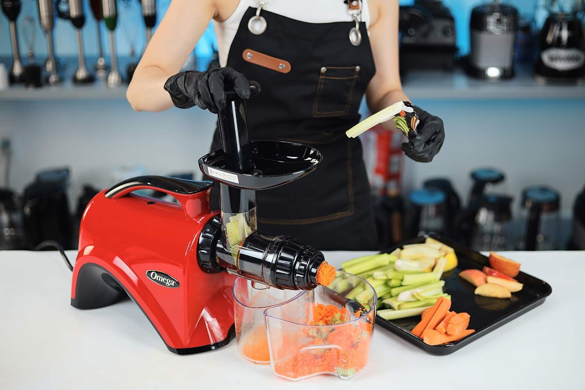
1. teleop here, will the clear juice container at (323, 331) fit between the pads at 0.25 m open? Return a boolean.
True
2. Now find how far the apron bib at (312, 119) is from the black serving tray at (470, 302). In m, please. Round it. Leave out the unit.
0.5
